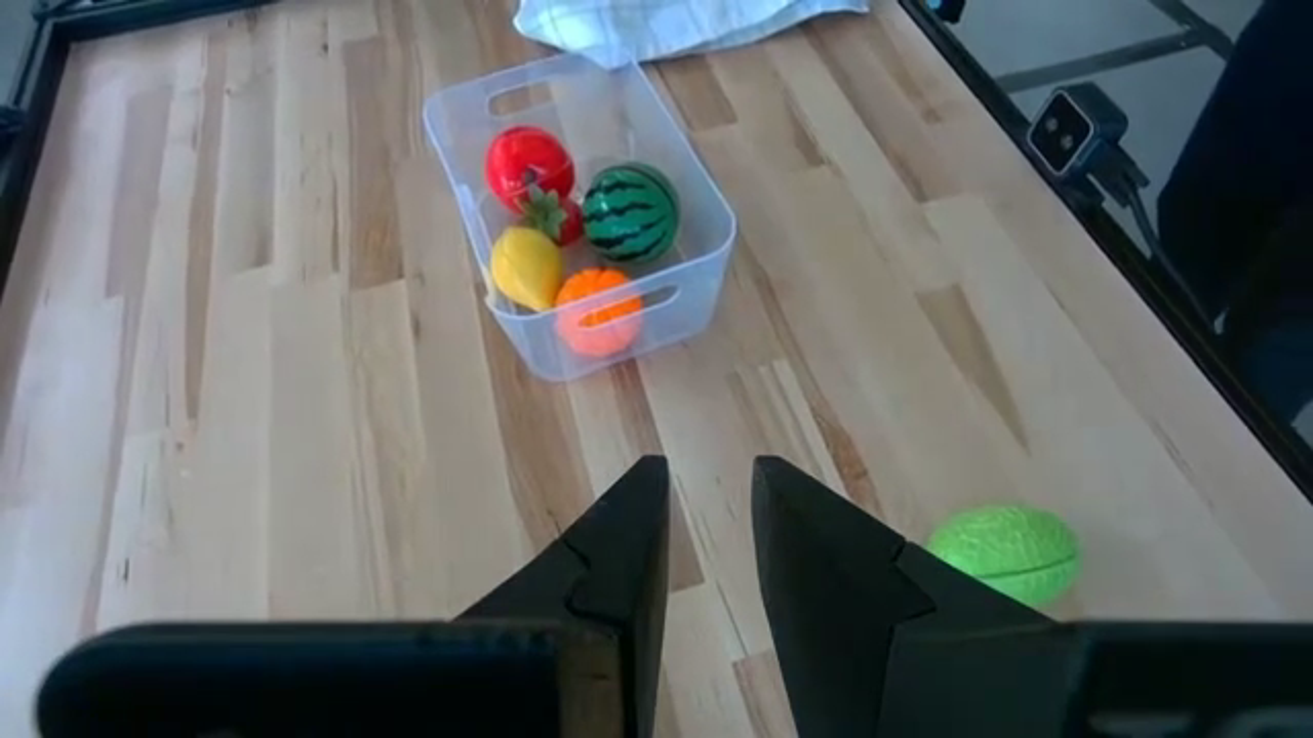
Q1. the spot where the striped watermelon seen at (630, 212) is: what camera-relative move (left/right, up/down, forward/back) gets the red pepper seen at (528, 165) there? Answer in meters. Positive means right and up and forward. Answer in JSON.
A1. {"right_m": 0.068, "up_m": -0.039, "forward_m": -0.033}

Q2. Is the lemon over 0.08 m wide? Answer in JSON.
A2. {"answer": false}

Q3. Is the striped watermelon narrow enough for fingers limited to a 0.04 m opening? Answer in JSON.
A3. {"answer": false}

